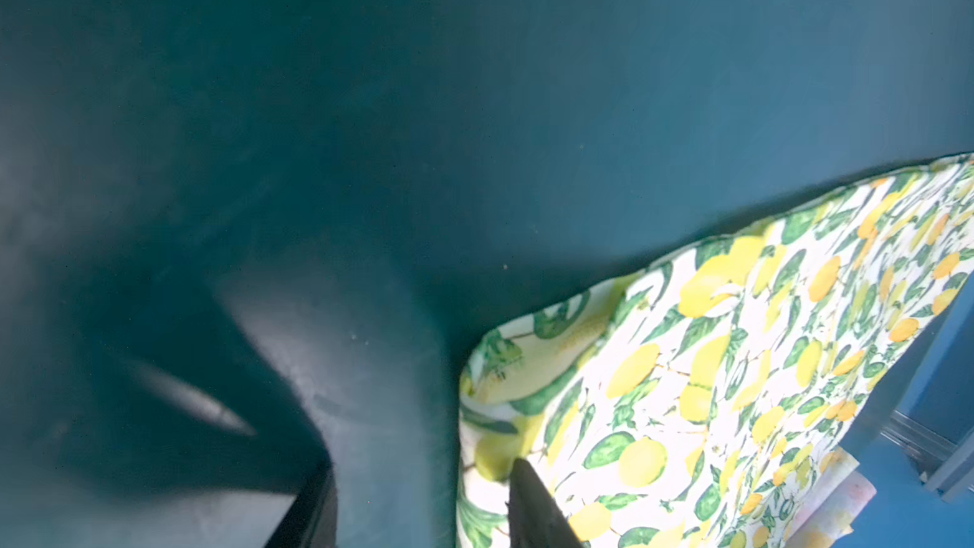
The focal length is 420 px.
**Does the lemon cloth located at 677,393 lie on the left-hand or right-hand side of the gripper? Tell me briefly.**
With the gripper as reference, the lemon cloth located at 677,393 sits to the right.

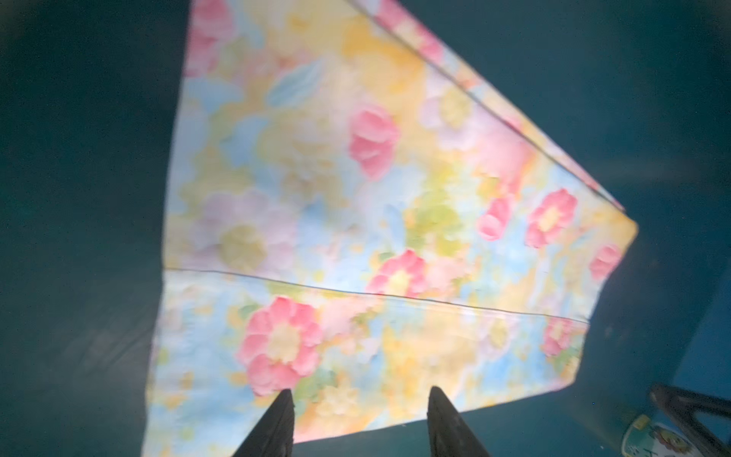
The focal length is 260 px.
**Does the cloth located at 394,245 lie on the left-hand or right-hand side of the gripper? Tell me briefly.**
With the gripper as reference, the cloth located at 394,245 sits to the right.

